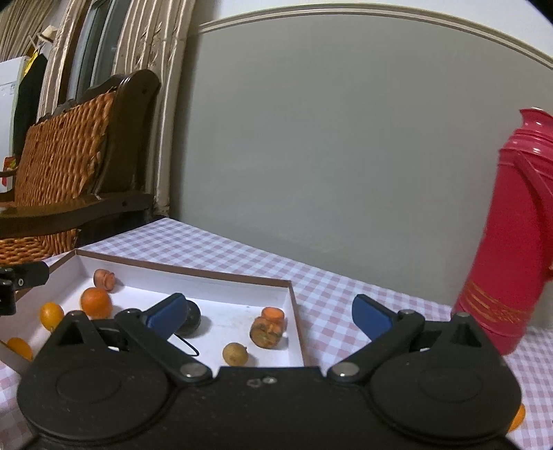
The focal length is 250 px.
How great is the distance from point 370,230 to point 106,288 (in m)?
0.449

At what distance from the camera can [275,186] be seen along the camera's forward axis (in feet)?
1.735

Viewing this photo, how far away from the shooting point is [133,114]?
0.529 m

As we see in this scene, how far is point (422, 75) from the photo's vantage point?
13.21 inches

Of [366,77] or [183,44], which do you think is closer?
[366,77]

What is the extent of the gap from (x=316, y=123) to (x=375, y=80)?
0.483ft

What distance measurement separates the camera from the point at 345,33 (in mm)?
377

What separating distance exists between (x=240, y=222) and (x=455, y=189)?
0.461 m

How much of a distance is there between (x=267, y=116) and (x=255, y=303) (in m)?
0.381

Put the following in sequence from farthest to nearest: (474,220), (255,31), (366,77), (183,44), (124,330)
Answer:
(183,44)
(255,31)
(366,77)
(474,220)
(124,330)

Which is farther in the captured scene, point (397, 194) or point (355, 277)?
point (355, 277)

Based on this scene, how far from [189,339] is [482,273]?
1.326 feet

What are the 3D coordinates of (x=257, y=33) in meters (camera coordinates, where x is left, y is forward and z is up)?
(0.031, 0.459, 0.464)

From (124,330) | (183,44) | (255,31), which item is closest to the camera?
(124,330)

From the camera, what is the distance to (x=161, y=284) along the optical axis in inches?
12.27

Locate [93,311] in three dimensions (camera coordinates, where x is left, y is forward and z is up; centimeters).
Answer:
(20.2, 23.1, -8.8)

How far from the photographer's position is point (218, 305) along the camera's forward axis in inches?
12.41

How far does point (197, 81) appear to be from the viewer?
22.20 inches

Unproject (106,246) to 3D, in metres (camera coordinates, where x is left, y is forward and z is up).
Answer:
(0.324, 0.433, -0.025)

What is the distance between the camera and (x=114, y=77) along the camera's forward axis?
565mm

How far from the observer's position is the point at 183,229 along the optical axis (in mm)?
578

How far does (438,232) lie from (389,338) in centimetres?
41.9

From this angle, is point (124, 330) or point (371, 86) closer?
point (124, 330)
